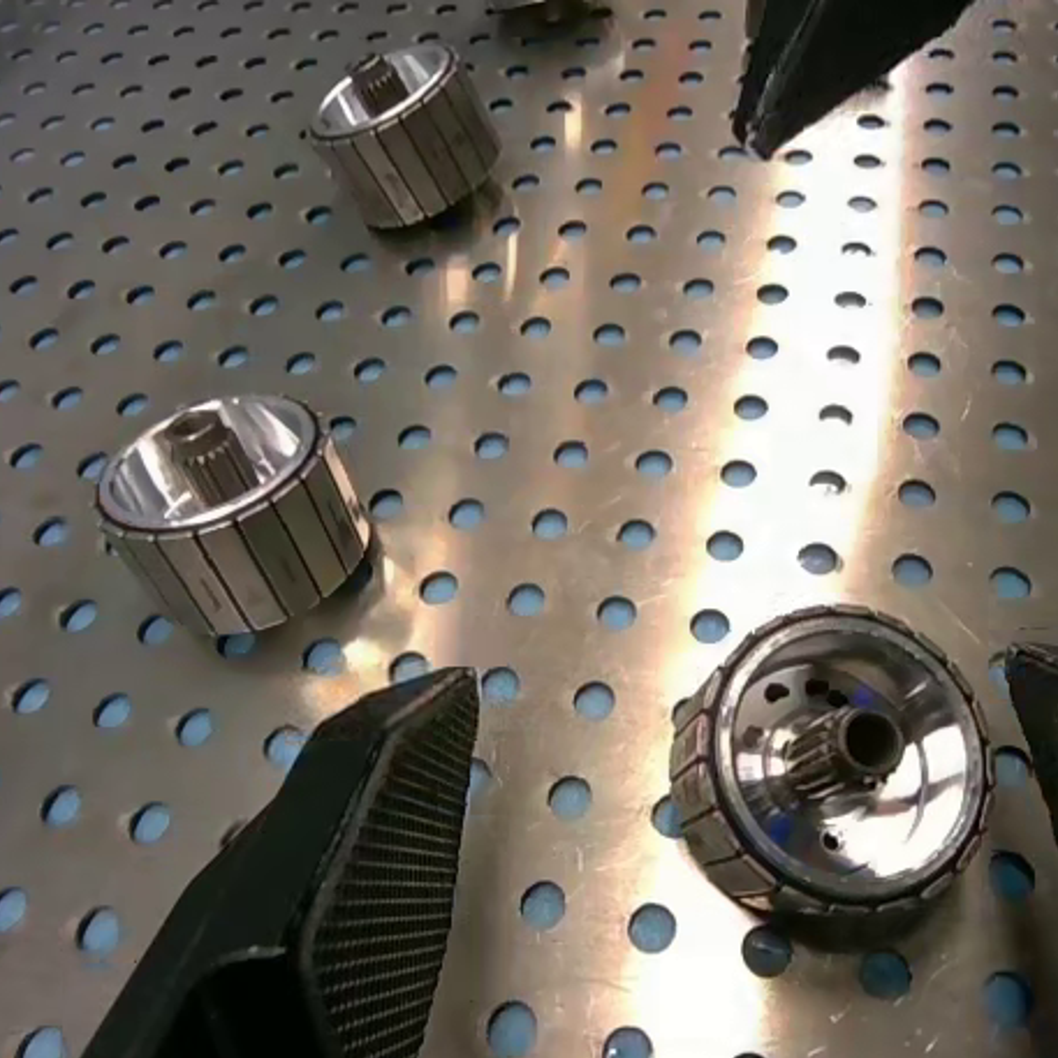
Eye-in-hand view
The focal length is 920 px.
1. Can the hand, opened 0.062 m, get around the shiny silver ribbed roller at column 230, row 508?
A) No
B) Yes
B) Yes
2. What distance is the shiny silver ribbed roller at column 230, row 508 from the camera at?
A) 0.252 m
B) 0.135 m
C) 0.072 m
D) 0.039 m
B) 0.135 m
